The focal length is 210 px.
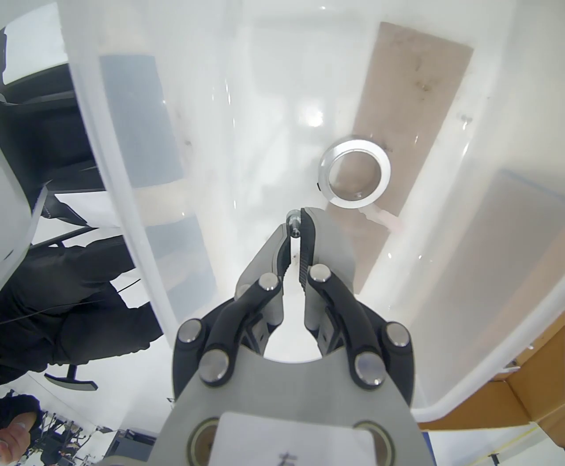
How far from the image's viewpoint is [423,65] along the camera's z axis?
0.124 metres

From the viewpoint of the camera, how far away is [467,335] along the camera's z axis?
162mm

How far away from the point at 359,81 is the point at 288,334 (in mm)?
276

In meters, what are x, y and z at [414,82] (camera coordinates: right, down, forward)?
(0.077, -0.088, 0.129)

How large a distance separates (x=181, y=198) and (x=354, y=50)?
0.164 meters

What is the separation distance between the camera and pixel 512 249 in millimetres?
141

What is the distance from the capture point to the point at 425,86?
0.130 m

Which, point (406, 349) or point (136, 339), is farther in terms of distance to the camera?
point (136, 339)

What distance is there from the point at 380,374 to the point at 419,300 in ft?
0.677

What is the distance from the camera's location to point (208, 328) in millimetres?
74

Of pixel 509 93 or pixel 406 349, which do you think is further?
pixel 509 93

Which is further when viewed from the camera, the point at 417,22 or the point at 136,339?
the point at 136,339

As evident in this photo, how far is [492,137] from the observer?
141 mm

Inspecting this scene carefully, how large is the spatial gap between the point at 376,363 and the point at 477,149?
0.167m

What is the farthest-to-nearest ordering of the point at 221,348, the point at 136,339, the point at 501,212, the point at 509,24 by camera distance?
the point at 136,339 > the point at 501,212 > the point at 509,24 > the point at 221,348

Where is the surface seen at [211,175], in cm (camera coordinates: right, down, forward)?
(-6.3, -3.8, 16.8)

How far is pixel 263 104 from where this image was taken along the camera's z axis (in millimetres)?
141

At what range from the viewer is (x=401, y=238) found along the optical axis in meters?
0.188

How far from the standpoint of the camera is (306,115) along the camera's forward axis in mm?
143

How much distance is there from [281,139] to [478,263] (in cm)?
18.6

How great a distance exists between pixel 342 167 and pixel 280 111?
0.059 m

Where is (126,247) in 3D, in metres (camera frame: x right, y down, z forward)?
(-0.542, 0.080, 0.665)

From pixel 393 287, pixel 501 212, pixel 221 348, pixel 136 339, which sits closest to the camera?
pixel 221 348
